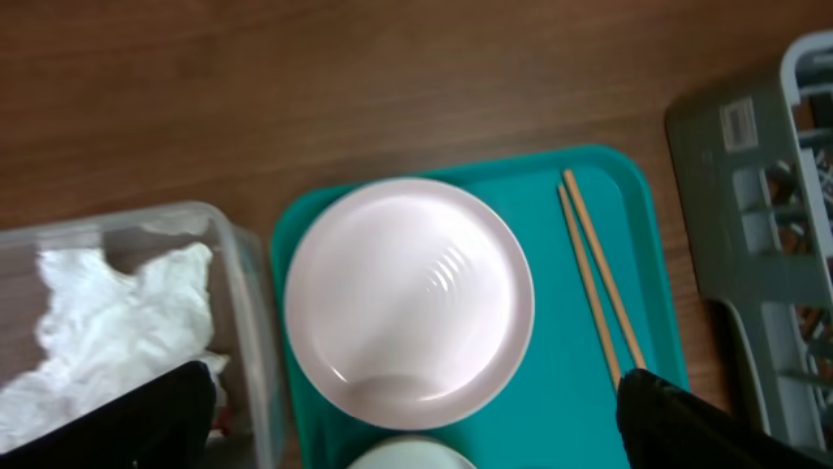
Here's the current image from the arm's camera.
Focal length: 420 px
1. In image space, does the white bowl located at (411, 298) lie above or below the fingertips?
Above
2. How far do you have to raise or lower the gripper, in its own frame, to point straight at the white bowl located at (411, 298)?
Down by 12.1 centimeters
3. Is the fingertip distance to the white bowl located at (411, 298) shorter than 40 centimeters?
Yep
